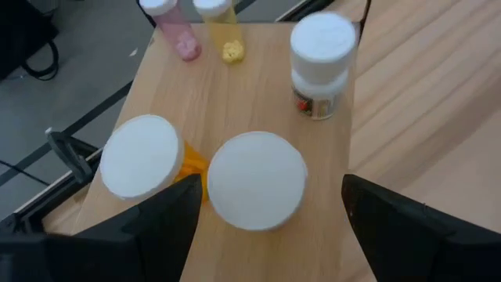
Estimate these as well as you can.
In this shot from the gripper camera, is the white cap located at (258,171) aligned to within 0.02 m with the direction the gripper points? Yes.
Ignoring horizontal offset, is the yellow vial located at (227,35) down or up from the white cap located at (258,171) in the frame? up
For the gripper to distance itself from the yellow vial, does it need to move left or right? right
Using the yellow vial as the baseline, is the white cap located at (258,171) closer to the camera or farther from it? closer
